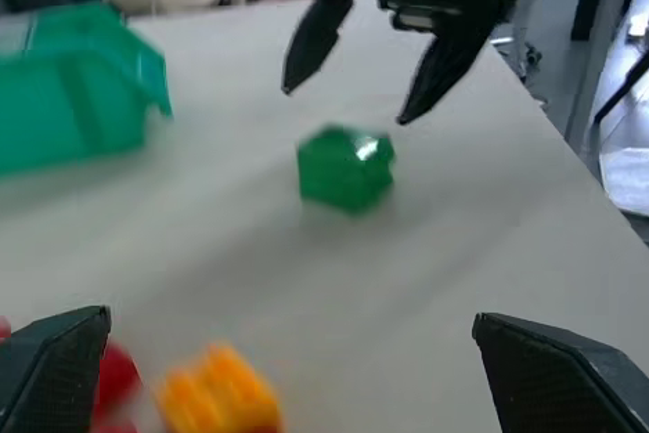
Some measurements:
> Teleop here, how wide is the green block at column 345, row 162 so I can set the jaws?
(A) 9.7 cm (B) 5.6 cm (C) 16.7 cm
(B)
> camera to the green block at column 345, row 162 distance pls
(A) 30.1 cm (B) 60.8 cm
(A)
